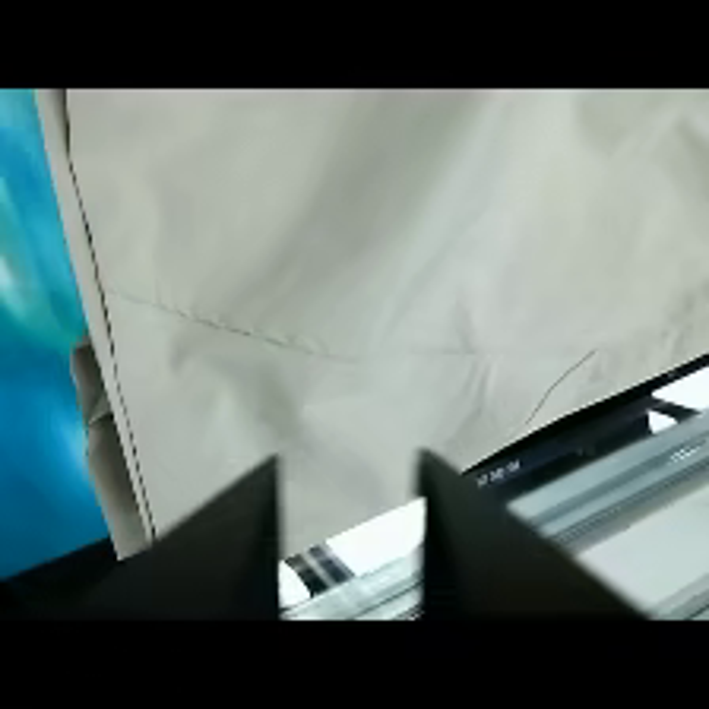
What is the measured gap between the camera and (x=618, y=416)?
1.484 feet

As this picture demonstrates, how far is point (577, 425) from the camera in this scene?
0.438 meters

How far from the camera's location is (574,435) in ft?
1.440

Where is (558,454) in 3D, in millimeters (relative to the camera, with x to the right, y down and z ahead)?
(131, 50, 437)

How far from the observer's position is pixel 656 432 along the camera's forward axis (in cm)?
46.9

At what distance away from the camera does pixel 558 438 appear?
434 mm

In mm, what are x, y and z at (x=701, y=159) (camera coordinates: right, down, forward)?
(197, -110, 405)

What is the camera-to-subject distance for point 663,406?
0.466 m

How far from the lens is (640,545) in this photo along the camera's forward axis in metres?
0.470

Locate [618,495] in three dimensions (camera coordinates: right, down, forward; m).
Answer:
(0.175, 0.078, 0.462)

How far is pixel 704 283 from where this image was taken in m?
0.425

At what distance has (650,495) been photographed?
0.472 metres
